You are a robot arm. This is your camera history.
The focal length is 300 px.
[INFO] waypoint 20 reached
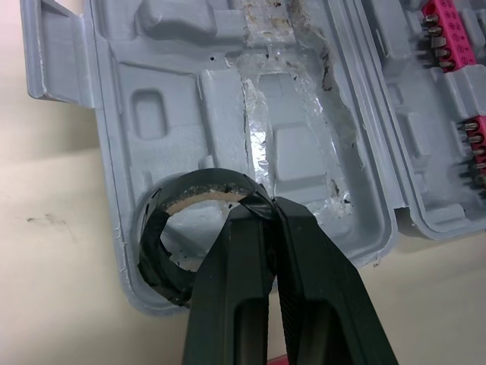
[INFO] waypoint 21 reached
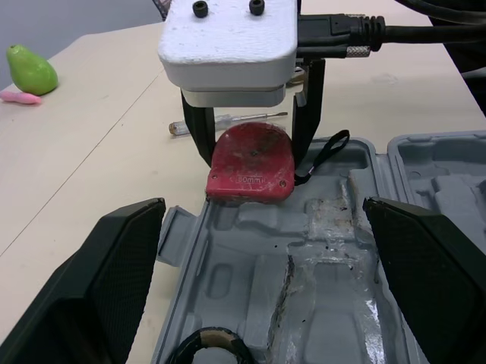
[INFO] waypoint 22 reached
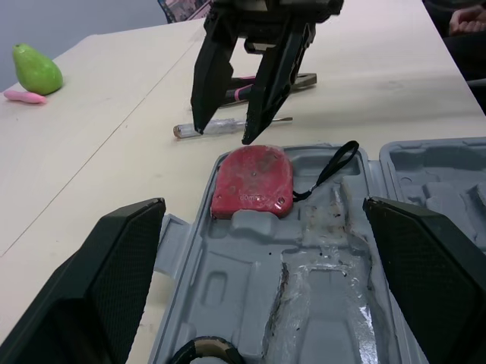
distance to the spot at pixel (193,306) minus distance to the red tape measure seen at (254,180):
-1.8 in
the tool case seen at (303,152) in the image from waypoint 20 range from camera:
5.9 in
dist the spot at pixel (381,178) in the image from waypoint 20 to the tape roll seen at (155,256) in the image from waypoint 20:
4.4 in
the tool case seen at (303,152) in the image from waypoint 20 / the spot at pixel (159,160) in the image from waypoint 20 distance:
2.8 in
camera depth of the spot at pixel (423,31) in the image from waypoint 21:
4.9 in
